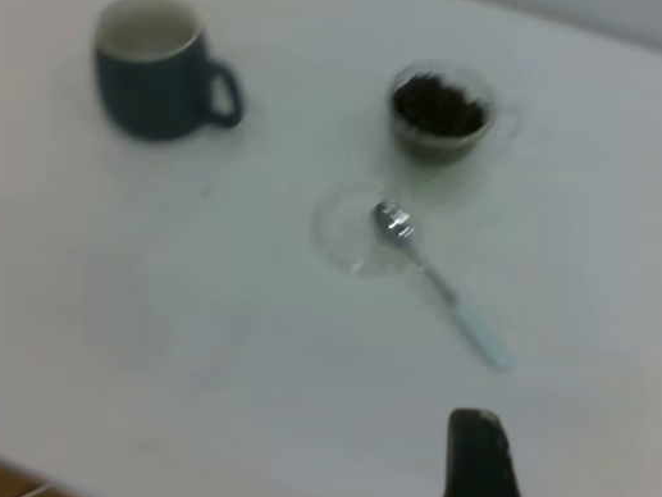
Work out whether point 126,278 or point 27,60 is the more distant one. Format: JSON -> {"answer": "point 27,60"}
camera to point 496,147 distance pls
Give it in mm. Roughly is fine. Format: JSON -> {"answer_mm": 667}
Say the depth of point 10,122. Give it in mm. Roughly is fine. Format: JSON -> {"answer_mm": 647}
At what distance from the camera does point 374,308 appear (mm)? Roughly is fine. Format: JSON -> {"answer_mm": 566}
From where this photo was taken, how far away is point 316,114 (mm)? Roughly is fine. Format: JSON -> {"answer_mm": 676}
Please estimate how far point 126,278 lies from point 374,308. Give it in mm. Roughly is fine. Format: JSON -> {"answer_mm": 181}
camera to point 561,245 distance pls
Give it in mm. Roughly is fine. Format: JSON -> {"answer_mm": 611}
